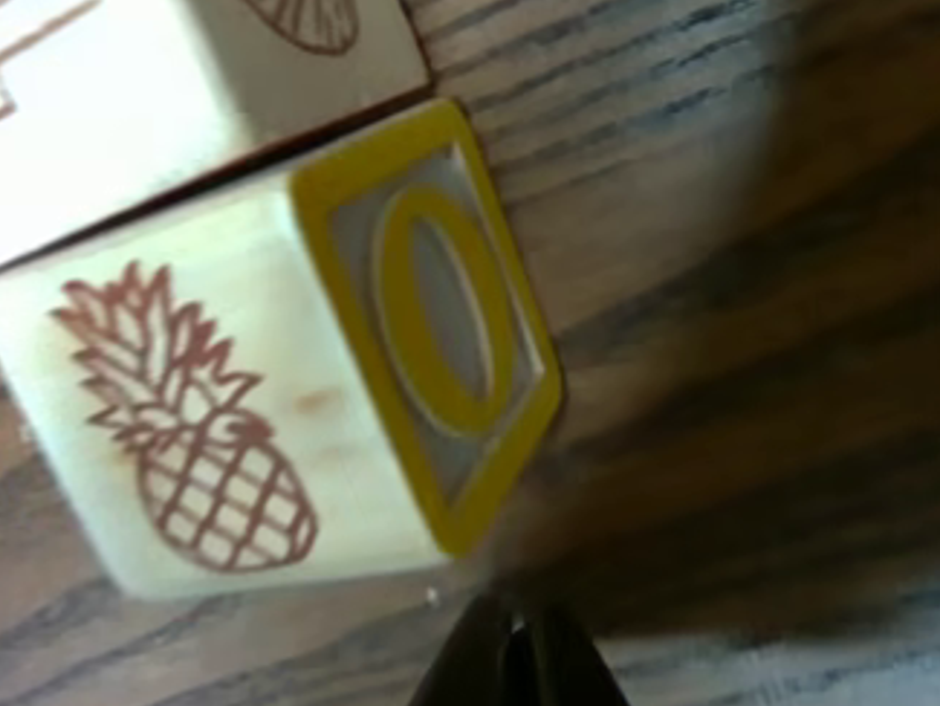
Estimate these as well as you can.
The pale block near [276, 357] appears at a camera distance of 6.3 cm.
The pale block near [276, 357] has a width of 2.9 cm.
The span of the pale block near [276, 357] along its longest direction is 4.2 cm.
